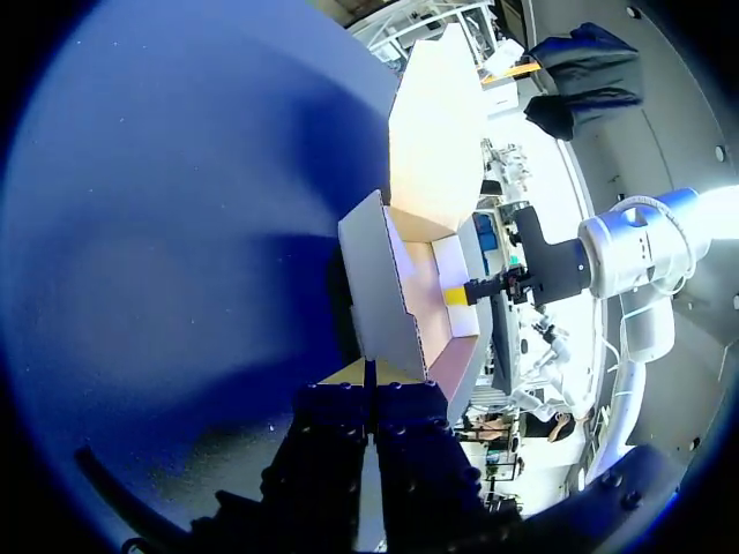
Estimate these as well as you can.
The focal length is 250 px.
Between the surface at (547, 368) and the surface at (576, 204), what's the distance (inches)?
Looks like 159.9 in.

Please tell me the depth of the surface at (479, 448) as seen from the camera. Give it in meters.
Around 3.249 m.

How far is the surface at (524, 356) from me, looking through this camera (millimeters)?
Looks like 3546 mm.

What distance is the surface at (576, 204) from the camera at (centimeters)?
Close to 330.9 cm.

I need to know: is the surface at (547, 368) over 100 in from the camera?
nope

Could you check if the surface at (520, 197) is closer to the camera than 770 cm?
yep

